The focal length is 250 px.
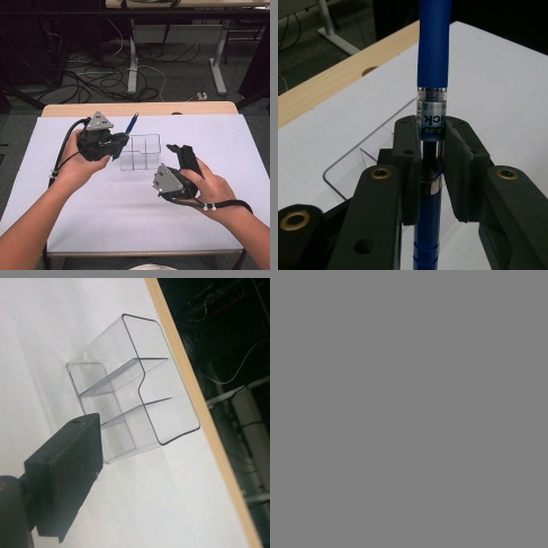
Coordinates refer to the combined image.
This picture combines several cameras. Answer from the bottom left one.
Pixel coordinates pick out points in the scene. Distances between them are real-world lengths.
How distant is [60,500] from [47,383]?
22.3 centimetres

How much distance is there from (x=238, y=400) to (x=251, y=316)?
64.0cm

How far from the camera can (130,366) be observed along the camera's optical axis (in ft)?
0.757

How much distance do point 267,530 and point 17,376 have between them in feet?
7.659

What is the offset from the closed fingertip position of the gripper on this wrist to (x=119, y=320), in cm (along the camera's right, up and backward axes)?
(-3.8, 9.2, -12.0)

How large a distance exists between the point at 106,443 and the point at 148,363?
99 millimetres

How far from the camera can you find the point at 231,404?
2.007 meters

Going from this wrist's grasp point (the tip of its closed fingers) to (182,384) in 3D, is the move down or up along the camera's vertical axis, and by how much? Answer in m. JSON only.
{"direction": "up", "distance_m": 0.038}

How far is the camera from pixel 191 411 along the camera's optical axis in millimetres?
263

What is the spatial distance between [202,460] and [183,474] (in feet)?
0.211

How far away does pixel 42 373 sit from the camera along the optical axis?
0.893 ft

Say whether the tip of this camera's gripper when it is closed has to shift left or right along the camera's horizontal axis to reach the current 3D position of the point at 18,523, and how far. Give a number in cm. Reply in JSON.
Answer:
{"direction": "left", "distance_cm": 4.8}

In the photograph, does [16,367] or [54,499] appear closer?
[54,499]

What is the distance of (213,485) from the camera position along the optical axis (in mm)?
419

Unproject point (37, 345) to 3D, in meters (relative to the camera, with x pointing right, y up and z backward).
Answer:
(-0.103, 0.072, -0.280)

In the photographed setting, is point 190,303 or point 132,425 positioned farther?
point 190,303

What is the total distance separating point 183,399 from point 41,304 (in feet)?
0.657

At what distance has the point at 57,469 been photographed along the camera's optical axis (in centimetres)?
6.8

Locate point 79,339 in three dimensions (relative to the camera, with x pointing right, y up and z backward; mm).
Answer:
(-69, 94, -325)

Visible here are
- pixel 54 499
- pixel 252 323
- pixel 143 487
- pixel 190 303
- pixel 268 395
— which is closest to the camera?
pixel 54 499

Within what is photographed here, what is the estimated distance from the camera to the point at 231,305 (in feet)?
5.934

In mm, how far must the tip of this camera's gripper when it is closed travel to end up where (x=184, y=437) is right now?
308

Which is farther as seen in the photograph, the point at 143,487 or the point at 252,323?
the point at 252,323

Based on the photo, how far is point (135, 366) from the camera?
0.227 meters

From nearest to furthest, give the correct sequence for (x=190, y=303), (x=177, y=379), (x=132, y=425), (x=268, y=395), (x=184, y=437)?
(x=132, y=425)
(x=177, y=379)
(x=184, y=437)
(x=268, y=395)
(x=190, y=303)

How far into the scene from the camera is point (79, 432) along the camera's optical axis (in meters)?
0.083

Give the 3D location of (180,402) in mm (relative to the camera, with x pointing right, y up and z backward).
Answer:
(52, 12, -271)
